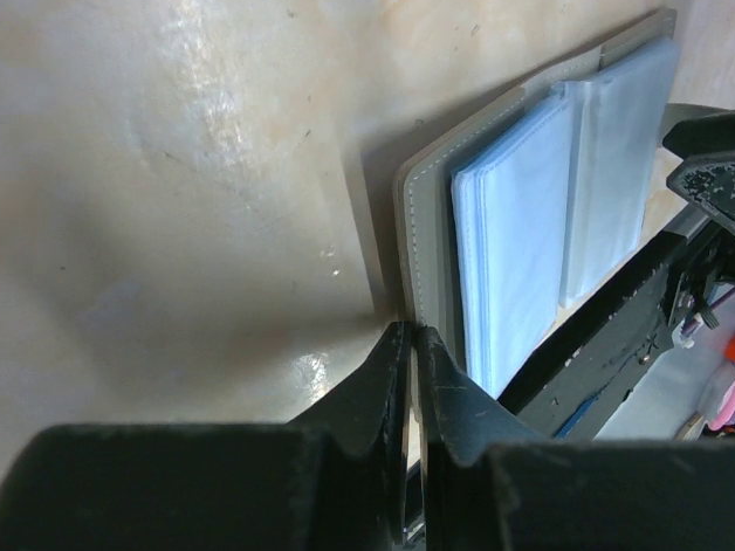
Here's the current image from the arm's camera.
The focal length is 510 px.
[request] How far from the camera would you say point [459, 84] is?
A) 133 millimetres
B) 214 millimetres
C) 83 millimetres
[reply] A
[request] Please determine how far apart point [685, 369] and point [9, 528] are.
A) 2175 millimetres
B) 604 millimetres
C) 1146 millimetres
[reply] B
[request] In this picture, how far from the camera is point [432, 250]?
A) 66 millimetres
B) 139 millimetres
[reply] B
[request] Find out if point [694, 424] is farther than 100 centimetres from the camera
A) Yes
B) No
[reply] B
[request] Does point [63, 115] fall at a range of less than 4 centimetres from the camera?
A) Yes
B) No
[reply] B
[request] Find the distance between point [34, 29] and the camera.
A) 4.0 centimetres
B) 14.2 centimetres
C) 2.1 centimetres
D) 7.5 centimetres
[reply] D
